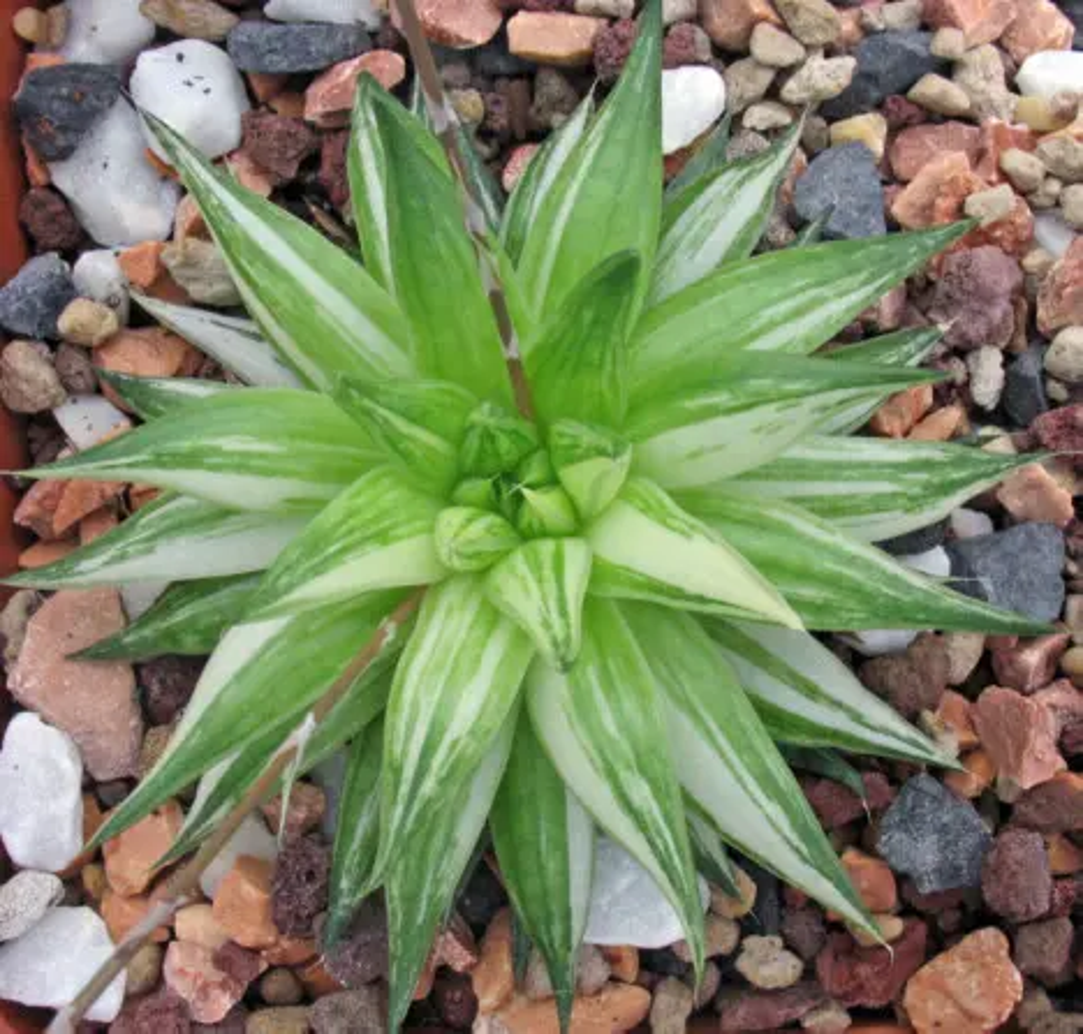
> The white striped leaf at (621, 752) to the black lava rock at (292, 47), how far? Tell me briefly.
8.4 centimetres
> What's the physical length of the white striped leaf at (621, 752)? Tell me briefly.
It comes to about 2.9 centimetres.
> depth check: the white quartz pebble at (116, 183) vs the white striped leaf at (621, 752), which is farther
Tell me briefly.
Farther: the white quartz pebble
> Tell me the actual length of the black lava rock at (292, 47). Tell me briefly.
Around 1.4 centimetres, longest side.
> How far does the camera sit from the black lava rock at (292, 47)? Tell me briefly.
Roughly 21.2 centimetres from the viewpoint.
> Edge to edge, how wide is the white quartz pebble at (116, 183)? Tell me briefly.
I'd estimate 1.2 centimetres.
